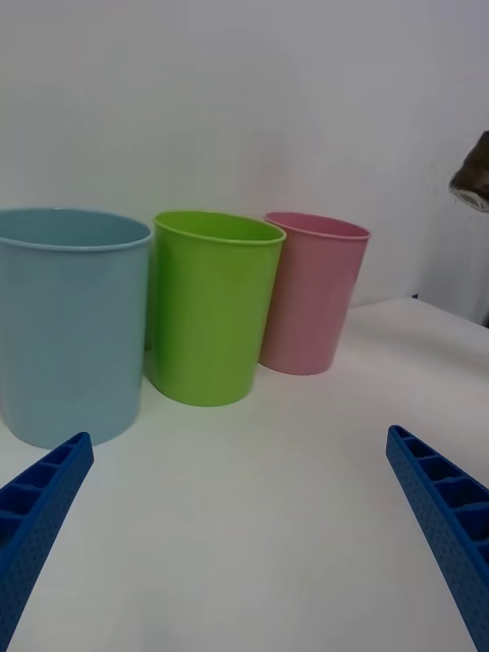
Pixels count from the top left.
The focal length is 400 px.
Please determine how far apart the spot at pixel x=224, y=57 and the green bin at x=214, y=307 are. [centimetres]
34.4 centimetres
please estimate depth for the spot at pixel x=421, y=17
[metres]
0.715 metres
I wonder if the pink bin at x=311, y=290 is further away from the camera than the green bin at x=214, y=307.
yes
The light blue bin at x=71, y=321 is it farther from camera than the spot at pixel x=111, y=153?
no
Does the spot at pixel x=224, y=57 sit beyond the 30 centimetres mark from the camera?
yes
